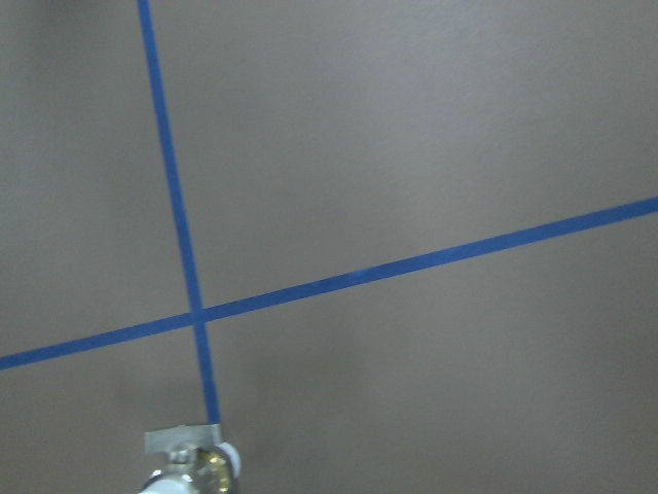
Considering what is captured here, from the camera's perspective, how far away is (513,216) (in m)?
0.370

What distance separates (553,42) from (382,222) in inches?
8.25

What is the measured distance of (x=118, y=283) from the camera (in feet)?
1.182

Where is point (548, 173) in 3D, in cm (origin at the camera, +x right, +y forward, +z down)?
(17.4, 37.5, -5.8)

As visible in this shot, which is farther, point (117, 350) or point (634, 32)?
point (634, 32)

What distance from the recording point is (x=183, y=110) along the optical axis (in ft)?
1.254

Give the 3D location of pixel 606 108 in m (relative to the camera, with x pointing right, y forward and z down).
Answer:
(0.225, 0.384, -0.112)

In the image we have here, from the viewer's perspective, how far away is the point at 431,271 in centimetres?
36.3

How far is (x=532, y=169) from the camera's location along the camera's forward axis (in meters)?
0.376

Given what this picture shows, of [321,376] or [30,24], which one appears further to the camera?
[30,24]

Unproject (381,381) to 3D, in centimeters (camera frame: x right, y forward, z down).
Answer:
(4.0, 35.0, 9.9)

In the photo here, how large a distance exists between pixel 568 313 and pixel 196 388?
0.282m

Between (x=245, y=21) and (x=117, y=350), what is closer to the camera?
(x=117, y=350)

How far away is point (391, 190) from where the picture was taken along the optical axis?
37.2cm

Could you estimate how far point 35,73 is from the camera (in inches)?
15.24

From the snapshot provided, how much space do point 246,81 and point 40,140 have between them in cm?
17.0

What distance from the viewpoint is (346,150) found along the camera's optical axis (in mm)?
377

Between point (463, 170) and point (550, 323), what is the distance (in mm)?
134

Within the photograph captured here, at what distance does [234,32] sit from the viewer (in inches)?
15.49

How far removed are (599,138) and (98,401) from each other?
43.5 cm

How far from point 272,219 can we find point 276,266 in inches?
1.42
